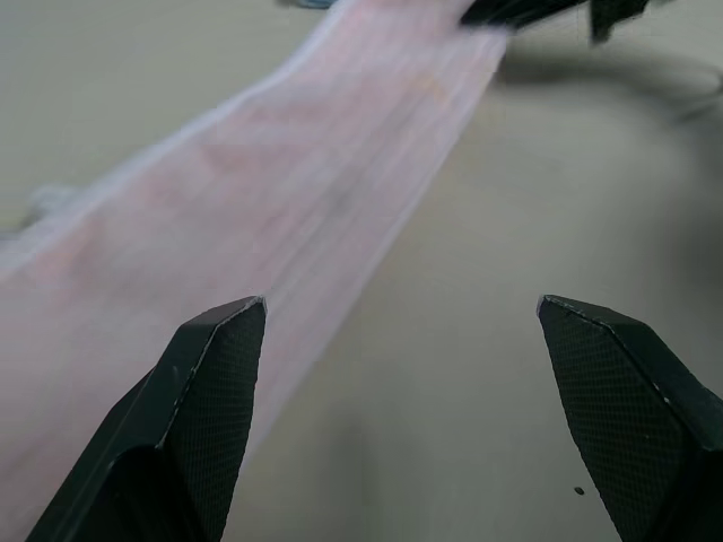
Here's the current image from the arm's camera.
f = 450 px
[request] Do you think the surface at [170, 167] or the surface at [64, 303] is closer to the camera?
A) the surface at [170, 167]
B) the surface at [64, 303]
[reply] B
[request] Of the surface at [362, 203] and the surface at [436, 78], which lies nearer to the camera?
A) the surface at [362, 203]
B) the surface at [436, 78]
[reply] A
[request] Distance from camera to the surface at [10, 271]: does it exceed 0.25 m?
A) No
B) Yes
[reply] A
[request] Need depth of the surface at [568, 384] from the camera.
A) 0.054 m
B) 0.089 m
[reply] B
